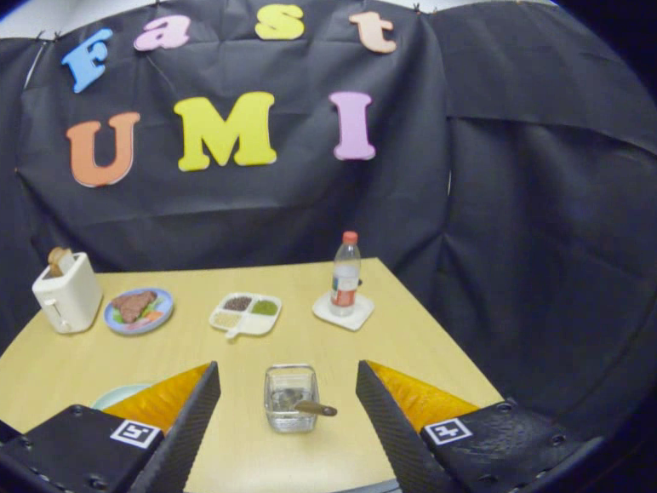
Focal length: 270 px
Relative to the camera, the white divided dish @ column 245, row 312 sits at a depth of 24.0 inches.
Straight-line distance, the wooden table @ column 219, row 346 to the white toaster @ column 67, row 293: 15.4 inches.
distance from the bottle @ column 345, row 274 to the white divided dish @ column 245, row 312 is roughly 10.1 inches
